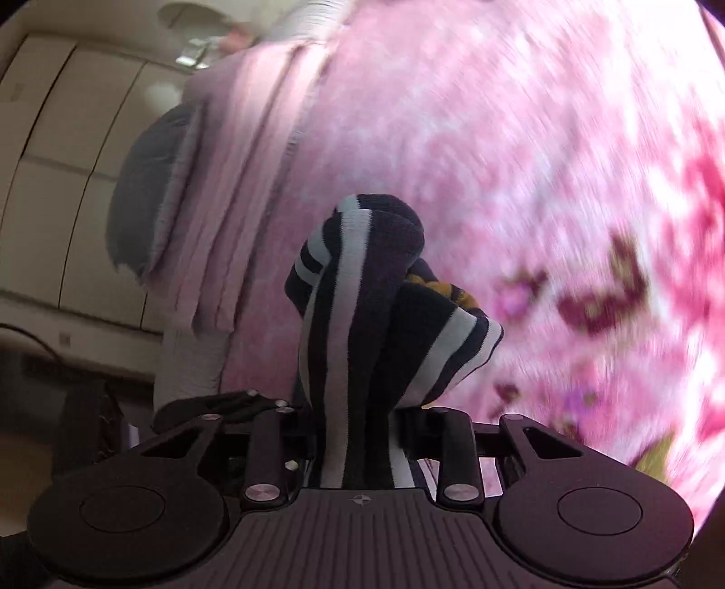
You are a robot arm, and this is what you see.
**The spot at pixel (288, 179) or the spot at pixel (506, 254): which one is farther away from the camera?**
The spot at pixel (288, 179)

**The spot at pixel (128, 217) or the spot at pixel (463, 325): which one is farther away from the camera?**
The spot at pixel (128, 217)

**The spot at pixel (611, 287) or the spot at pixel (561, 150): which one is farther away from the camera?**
The spot at pixel (561, 150)

